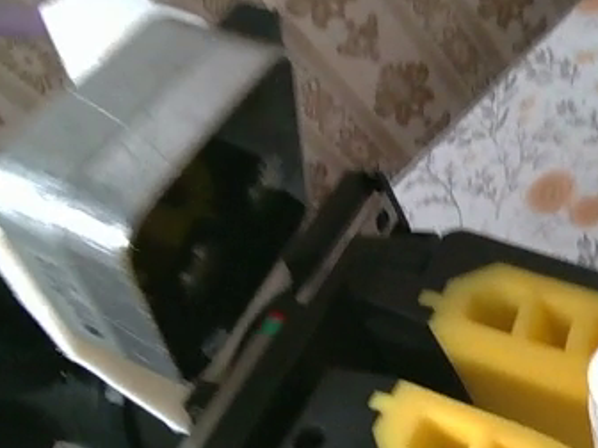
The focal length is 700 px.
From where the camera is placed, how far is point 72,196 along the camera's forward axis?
8.4cm

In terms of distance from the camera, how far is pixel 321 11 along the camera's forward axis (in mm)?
629

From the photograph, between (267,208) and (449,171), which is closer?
(267,208)

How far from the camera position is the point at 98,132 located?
9.0 centimetres

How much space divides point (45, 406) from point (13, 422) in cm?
3.8

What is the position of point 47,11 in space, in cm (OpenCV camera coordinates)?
(-4.4, -3.8, 13.1)

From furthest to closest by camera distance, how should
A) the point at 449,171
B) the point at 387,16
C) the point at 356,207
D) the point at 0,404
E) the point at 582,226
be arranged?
the point at 387,16 > the point at 449,171 > the point at 582,226 > the point at 0,404 > the point at 356,207

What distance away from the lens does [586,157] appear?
1.691ft

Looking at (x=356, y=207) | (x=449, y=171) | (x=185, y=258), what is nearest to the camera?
(x=185, y=258)

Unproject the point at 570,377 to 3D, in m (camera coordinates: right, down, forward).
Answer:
(0.048, 0.028, 0.118)

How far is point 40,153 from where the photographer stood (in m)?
0.088

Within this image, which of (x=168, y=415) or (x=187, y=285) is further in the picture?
(x=168, y=415)

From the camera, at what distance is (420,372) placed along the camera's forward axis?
14.1cm

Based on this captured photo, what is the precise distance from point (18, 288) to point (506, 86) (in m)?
0.585

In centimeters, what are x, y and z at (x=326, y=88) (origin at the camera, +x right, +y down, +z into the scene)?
(2.8, -12.8, 66.5)

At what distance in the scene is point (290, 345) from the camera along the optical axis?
0.441 feet

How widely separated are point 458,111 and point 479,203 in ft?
0.627

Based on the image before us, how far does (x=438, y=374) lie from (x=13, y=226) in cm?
8.4

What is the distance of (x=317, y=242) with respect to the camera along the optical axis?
16.1cm

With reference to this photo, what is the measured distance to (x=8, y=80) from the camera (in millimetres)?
574

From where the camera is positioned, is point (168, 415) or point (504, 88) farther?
point (504, 88)

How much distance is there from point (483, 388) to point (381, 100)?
1.904ft

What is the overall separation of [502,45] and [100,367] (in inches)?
26.27
